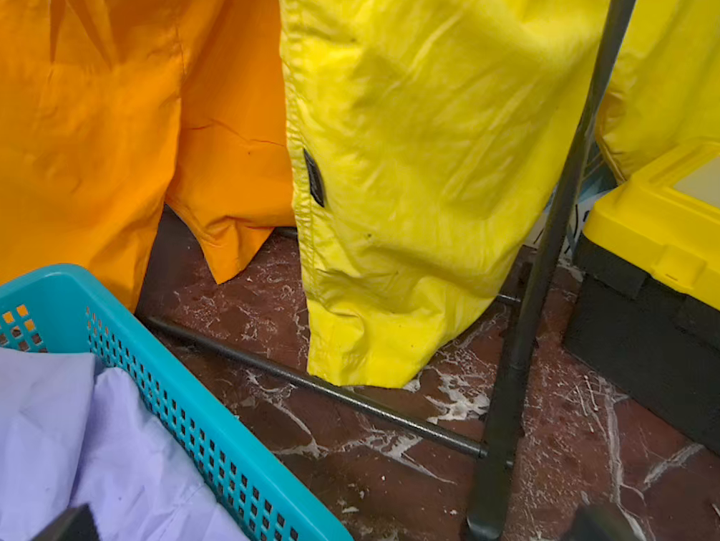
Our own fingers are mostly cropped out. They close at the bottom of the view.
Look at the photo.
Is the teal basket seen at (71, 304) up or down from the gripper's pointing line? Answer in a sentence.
Go down.
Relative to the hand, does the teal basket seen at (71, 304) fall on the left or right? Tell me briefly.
Should be left.
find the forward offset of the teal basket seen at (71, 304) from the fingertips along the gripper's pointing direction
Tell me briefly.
Approx. 28.1 cm.
